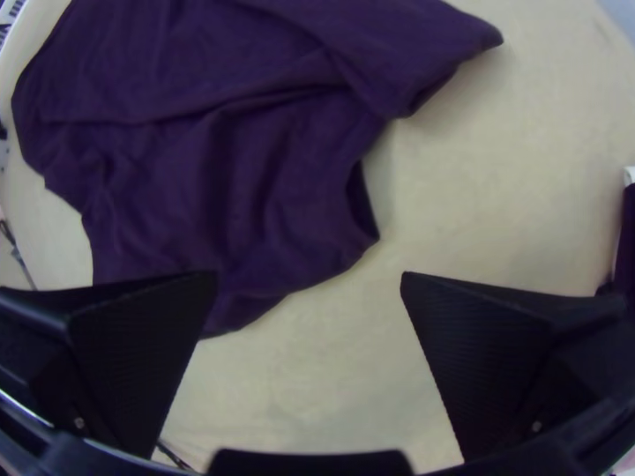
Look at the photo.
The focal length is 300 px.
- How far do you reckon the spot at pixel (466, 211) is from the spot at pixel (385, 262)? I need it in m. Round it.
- approx. 0.07 m
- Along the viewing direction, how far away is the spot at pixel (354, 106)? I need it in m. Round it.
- approx. 0.20 m
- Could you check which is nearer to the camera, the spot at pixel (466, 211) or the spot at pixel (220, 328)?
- the spot at pixel (466, 211)
